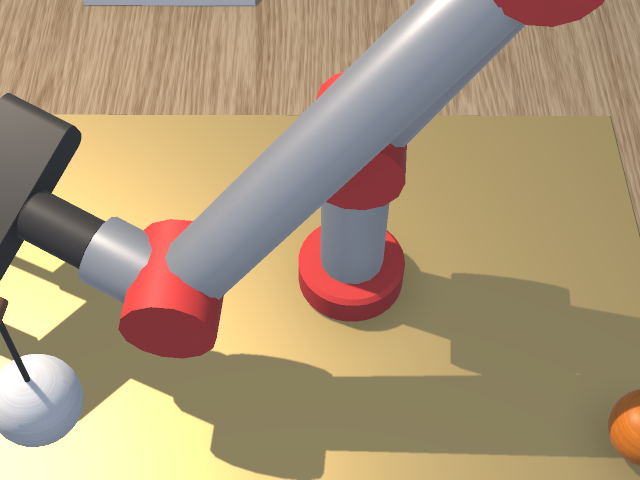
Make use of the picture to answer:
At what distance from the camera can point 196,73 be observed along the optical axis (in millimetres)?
1995

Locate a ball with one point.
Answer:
(39, 401)

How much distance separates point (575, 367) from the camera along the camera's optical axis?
0.870 m

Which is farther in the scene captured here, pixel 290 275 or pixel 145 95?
pixel 145 95

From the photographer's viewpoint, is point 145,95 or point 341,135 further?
point 145,95

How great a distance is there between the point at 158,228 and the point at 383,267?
0.228 m

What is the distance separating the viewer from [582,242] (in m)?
0.951

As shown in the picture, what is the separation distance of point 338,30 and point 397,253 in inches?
49.71

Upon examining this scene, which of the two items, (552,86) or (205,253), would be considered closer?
(205,253)

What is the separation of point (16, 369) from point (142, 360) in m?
0.288

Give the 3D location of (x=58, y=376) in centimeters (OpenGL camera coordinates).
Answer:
(-15.7, -8.2, -58.7)

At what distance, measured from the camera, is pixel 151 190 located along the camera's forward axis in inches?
38.76

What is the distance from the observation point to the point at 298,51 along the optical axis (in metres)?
2.036

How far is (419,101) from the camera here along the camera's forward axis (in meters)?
0.638

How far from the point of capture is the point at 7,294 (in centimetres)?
91.0

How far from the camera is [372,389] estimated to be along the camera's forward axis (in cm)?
85.5

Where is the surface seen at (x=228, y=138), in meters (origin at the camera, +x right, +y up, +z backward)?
(-0.096, 0.106, -1.027)

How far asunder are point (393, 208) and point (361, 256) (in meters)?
0.142
